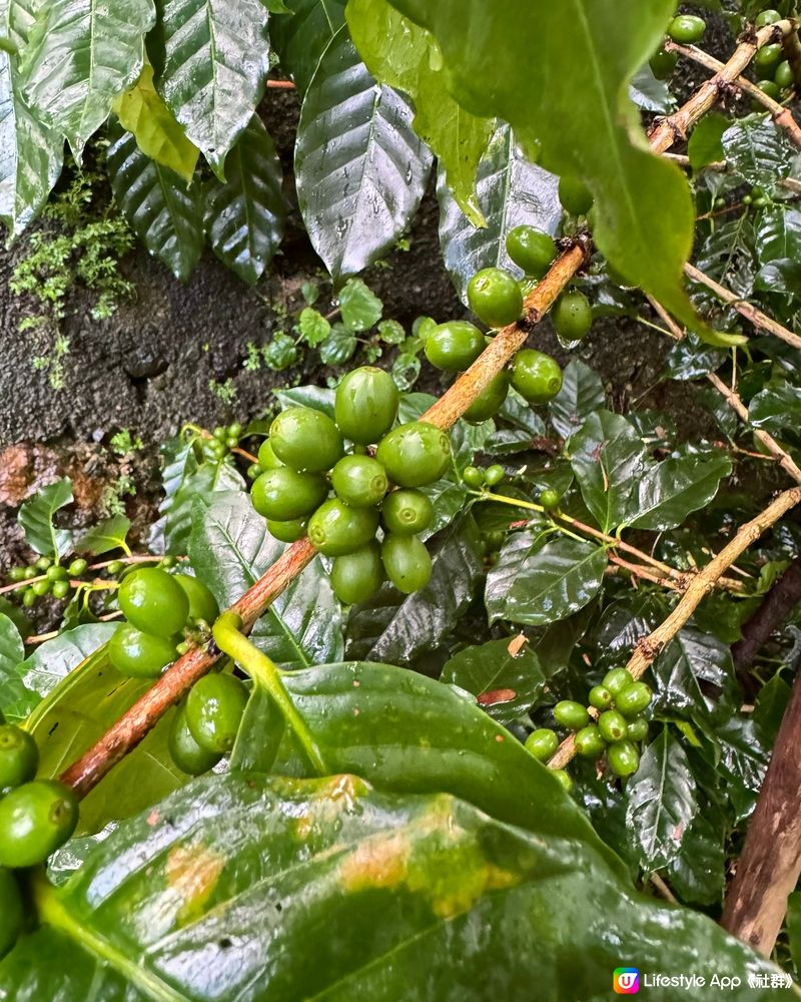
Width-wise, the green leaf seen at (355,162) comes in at 5.0 cm.
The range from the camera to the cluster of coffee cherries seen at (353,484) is 17.6 cm.
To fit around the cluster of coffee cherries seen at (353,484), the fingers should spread 4.4 cm.
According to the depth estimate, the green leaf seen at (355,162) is 31.2 cm from the camera.
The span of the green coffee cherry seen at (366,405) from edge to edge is 1.4 cm.
